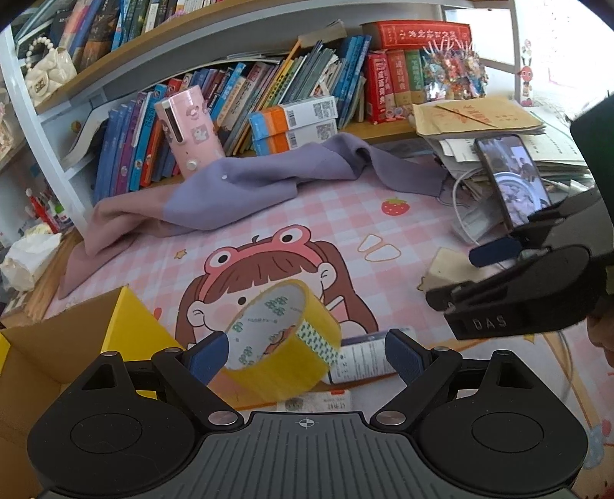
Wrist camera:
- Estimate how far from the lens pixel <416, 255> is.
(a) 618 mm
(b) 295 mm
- (b) 295 mm
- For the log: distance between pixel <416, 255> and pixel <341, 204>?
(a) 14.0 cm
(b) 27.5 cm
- (a) 14.0 cm
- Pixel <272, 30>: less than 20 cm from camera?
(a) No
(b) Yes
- (a) No
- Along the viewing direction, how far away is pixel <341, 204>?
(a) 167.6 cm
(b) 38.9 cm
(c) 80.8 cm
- (b) 38.9 cm
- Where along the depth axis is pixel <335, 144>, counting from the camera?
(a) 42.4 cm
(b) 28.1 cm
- (a) 42.4 cm
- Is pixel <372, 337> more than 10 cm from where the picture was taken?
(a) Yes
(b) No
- (a) Yes
